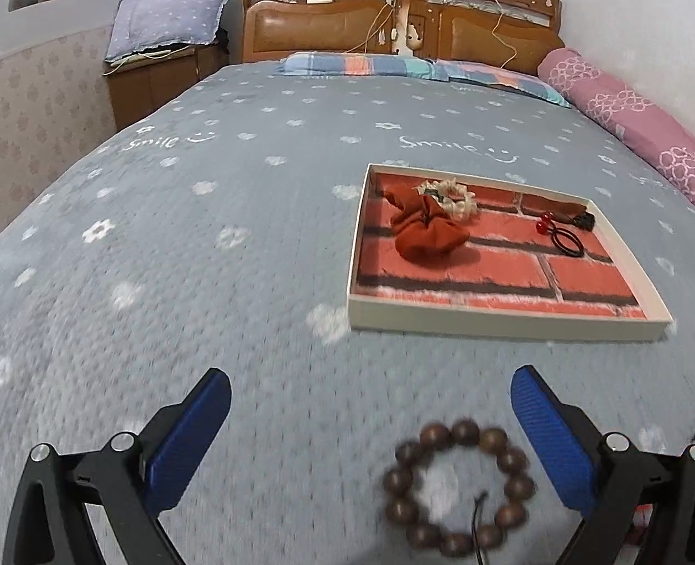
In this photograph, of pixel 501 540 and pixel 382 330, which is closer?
pixel 501 540

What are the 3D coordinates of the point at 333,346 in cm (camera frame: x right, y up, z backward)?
(-1.1, -4.9, -25.7)

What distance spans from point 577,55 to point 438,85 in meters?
0.91

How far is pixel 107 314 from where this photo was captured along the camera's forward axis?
0.26 m

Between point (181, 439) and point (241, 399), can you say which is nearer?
point (181, 439)

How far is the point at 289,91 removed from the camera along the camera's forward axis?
92.6 cm

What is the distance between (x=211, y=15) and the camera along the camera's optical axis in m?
1.21

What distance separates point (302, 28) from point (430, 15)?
662mm

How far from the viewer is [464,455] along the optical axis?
19.2cm

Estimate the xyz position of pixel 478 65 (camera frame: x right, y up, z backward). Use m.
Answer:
(0.610, 1.036, -1.304)

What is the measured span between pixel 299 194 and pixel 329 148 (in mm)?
173

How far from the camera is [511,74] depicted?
125.5 centimetres

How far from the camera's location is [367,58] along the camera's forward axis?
1187 mm

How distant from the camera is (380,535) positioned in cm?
15.6

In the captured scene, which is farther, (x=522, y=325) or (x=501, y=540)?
(x=522, y=325)

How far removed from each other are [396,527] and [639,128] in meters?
1.33

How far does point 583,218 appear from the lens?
385mm

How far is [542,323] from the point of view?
24.2cm

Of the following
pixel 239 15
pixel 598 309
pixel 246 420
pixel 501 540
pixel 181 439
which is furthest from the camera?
pixel 239 15

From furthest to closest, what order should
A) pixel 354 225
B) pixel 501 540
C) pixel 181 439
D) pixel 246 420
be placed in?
pixel 354 225 > pixel 246 420 > pixel 501 540 > pixel 181 439

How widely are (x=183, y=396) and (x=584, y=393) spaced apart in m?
0.31

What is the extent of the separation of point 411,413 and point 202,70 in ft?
5.77

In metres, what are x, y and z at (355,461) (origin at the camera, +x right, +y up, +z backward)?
(0.004, -0.111, -0.192)
